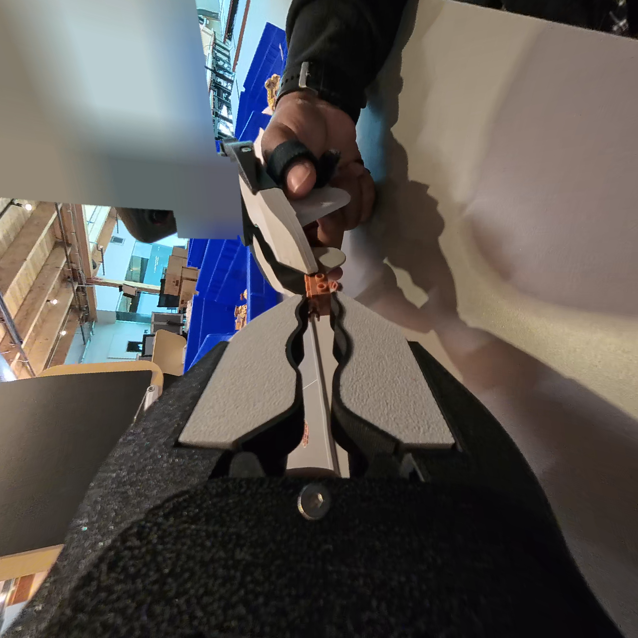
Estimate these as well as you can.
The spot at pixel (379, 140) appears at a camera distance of 25.3 centimeters.
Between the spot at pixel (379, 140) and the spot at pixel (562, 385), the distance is 24.5 centimeters.
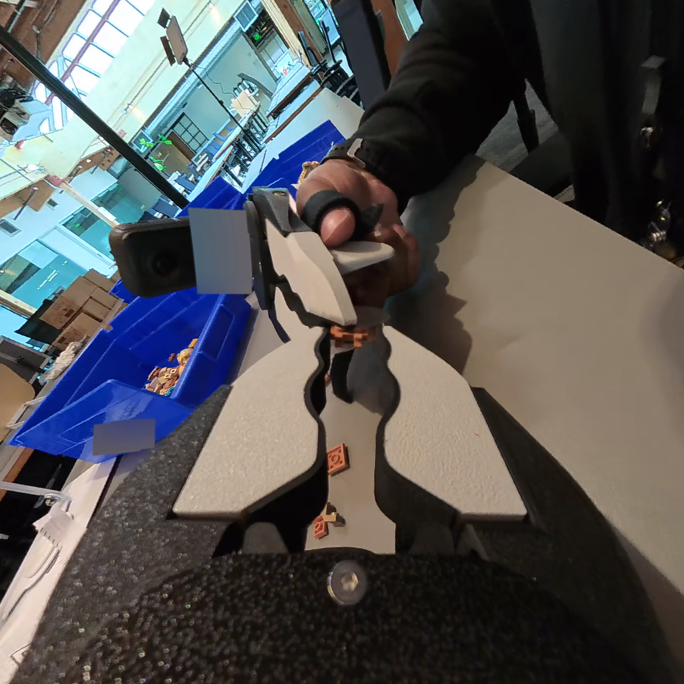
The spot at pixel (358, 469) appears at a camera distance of 20.1 centimeters.
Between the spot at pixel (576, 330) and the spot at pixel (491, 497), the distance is 14.3 centimeters.
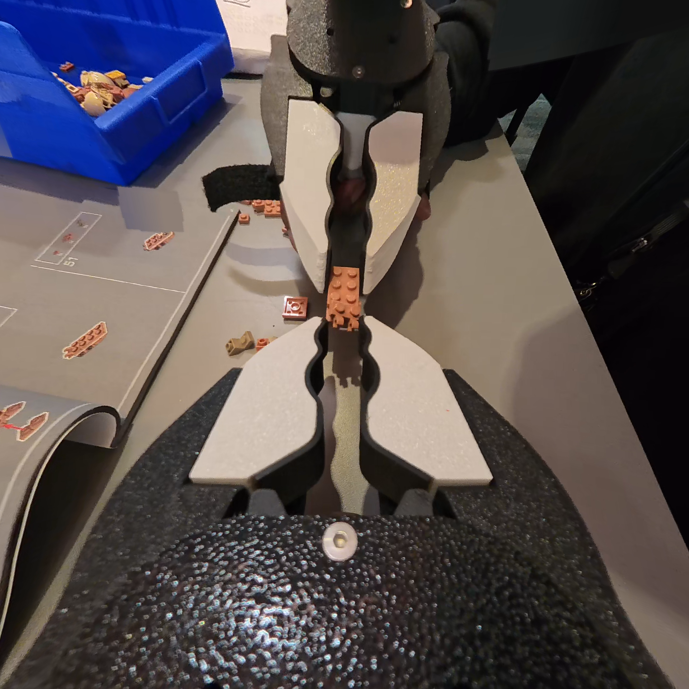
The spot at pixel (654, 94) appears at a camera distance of 18.6 centimeters.
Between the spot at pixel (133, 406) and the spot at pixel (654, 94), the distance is 37.3 centimeters.
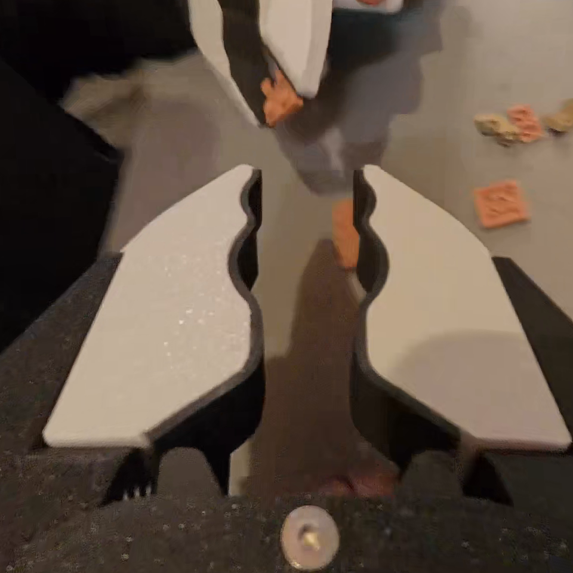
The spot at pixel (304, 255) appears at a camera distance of 20.7 centimeters.
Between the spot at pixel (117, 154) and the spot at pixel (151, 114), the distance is 4.7 centimeters.
